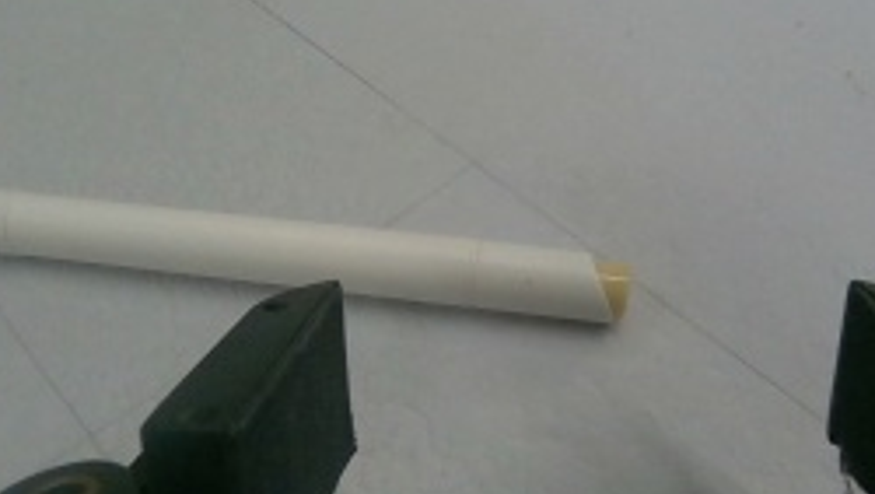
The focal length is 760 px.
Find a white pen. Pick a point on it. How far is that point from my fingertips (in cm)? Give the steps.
Where the fingertips would meet: pixel (583, 334), depth: about 11.2 cm
White pen: pixel (246, 250), depth: about 14.6 cm
Forward = object depth - fingertip depth = 14.6 - 11.2 = 3.4 cm
Right of the fingertips: about -6.2 cm
Down from the fingertips: about -1.4 cm
Total distance = sqrt(forward^2 + right^2 + down^2) = sqrt(3.4^2 + (-6.2)^2 + (-1.4)^2) = 7.2 cm
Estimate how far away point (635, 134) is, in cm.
17.9
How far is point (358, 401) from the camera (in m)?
0.139
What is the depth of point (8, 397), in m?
0.138
